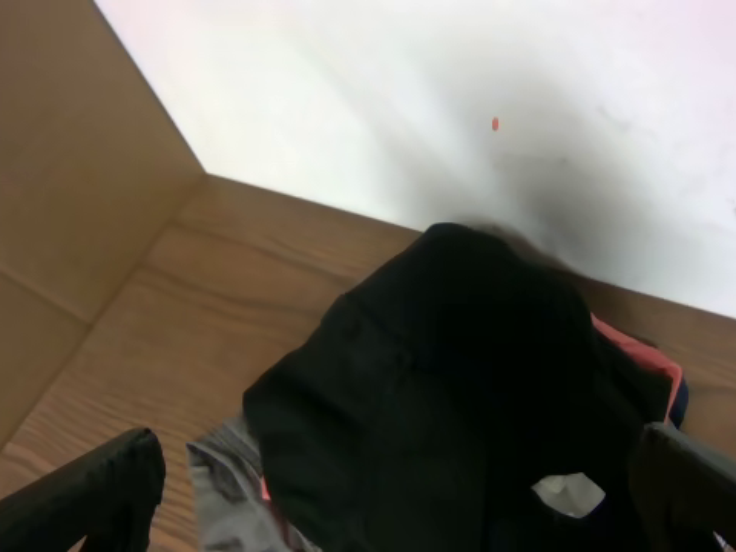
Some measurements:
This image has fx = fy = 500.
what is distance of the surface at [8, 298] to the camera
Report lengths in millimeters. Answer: Roughly 450 mm from the viewpoint.
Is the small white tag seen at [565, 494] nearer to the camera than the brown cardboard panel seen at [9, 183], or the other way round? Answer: The small white tag is closer.
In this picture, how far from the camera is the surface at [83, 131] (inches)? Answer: Close to 18.3 in.
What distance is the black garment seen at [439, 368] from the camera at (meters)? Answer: About 0.293 m.
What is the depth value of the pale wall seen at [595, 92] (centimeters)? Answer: Approximately 30.8 cm.
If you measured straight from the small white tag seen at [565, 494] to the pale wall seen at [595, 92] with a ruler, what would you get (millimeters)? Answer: Close to 243 mm.
